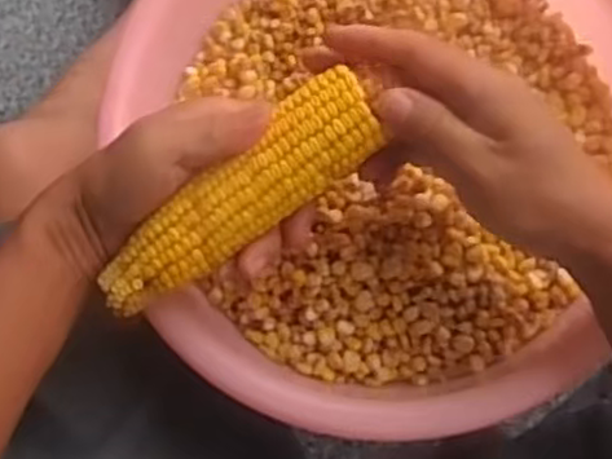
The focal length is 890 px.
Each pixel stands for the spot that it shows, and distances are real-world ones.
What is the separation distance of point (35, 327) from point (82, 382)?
91mm

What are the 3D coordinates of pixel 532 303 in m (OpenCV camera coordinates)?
(0.124, 0.040, 0.497)

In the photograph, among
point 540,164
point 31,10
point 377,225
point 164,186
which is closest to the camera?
point 540,164

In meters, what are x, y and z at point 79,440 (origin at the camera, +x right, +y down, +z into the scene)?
(-0.132, 0.123, 0.519)

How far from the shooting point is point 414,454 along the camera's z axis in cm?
90.7

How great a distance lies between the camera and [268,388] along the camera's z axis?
1.572ft

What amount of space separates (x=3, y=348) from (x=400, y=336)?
0.214 meters

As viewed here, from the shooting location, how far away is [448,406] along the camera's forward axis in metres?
0.473

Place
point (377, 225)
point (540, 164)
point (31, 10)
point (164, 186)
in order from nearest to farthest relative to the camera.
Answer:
point (540, 164)
point (164, 186)
point (377, 225)
point (31, 10)

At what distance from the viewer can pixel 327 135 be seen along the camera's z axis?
1.408 feet

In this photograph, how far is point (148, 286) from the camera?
0.454 metres

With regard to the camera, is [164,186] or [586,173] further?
[164,186]

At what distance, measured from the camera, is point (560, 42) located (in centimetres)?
53.3

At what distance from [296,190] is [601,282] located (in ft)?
0.483

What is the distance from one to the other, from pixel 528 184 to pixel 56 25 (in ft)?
2.337

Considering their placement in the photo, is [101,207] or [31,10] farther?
[31,10]

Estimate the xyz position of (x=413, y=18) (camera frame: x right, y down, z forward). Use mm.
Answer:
(65, -127, 532)

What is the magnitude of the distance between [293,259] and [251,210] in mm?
77

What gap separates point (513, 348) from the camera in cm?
50.2

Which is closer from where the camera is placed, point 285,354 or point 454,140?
point 454,140

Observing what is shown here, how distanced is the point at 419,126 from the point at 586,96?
0.505 ft

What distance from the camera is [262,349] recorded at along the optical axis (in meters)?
0.518

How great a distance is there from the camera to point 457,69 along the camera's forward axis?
1.342 ft
